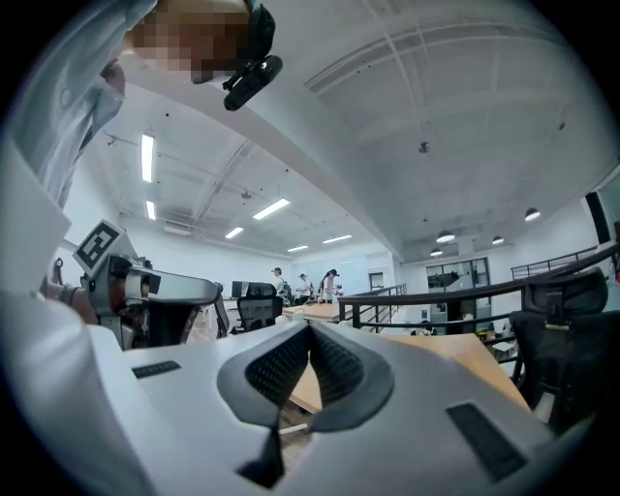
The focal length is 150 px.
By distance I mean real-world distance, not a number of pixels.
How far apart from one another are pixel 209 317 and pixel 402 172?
596.3 centimetres

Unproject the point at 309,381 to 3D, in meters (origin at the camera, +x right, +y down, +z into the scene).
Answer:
(-0.009, 0.506, 0.440)

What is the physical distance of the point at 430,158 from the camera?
225.1cm

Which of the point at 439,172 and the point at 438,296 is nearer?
the point at 438,296

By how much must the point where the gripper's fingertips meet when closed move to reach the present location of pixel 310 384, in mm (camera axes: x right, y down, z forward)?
(2, 449, 315)

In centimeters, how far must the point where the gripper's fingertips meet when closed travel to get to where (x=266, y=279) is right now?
650.2

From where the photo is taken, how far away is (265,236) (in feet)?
21.372

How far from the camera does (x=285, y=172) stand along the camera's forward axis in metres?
3.099

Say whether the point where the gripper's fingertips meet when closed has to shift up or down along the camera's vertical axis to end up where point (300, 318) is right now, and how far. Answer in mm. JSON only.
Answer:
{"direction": "down", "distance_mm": 433}

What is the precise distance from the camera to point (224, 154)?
2.246 meters

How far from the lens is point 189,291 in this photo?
0.125 metres

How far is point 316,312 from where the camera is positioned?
6.373ft

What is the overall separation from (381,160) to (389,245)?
2.185 meters

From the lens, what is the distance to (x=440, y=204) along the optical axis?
348.1 cm

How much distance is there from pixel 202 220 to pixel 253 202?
2271 millimetres

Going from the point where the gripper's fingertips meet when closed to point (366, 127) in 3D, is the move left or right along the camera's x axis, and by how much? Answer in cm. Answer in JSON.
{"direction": "right", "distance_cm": 91.7}

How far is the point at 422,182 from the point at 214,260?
23.039 ft

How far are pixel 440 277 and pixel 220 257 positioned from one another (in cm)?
866.0

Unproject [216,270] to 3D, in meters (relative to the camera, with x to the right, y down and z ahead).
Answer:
(-3.546, 0.833, 4.822)

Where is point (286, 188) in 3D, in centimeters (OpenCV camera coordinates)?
(-66.9, -157.4, 361.9)

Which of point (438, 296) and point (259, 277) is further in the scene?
point (259, 277)

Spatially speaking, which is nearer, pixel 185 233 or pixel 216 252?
pixel 185 233

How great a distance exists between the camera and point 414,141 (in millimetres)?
2012

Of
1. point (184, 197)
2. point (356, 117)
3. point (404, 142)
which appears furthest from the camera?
point (184, 197)

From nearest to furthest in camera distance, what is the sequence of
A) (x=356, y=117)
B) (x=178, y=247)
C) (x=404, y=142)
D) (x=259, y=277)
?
1. (x=356, y=117)
2. (x=404, y=142)
3. (x=178, y=247)
4. (x=259, y=277)

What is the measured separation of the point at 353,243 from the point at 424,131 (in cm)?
454.4

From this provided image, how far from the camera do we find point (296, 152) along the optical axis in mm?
1077
